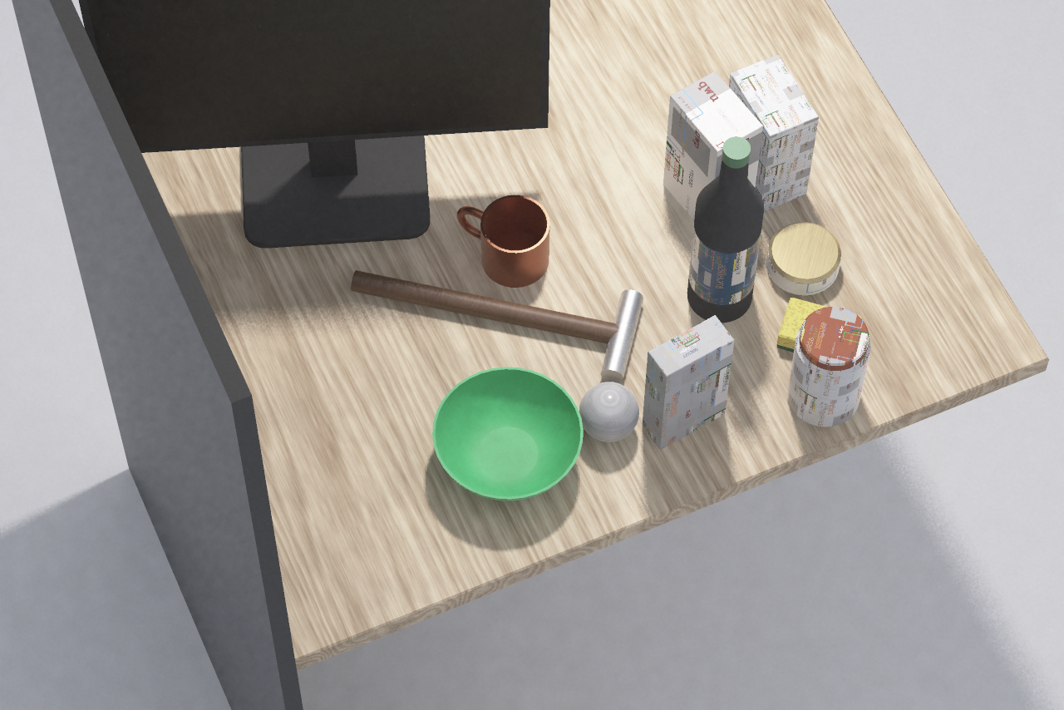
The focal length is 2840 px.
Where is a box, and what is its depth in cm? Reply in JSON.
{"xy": [687, 382], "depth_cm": 310.5}
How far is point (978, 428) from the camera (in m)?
4.155
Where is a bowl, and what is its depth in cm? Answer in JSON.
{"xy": [507, 433], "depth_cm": 321.3}
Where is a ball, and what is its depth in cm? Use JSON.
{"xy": [609, 411], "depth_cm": 316.0}
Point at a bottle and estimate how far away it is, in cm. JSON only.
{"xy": [726, 239], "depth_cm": 313.9}
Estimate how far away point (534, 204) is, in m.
3.289
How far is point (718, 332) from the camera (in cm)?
309.3
